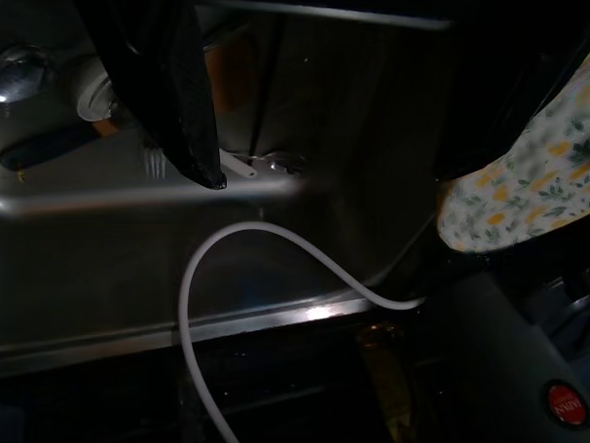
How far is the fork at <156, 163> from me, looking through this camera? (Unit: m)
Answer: 0.460 m
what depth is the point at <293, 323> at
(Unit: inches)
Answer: 18.6 in
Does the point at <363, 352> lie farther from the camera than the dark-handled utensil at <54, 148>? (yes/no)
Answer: yes
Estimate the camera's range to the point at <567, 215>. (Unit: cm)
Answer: 31.7 cm
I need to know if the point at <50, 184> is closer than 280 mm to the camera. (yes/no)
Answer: no
